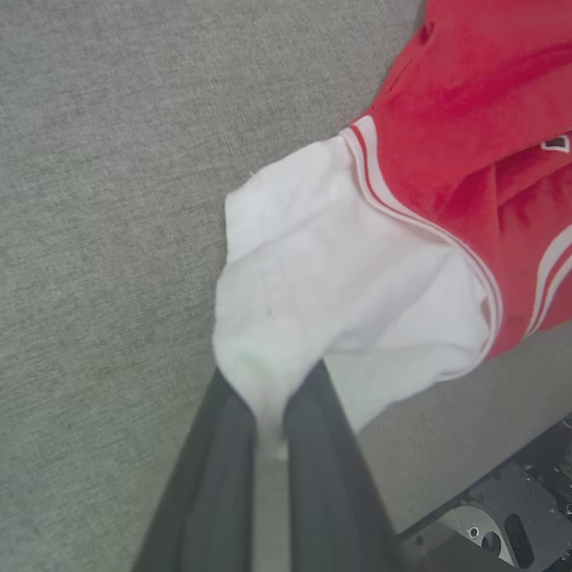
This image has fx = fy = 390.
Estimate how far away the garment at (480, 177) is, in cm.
19.1
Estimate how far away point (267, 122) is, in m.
0.16
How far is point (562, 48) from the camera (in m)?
0.19
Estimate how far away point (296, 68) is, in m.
0.17
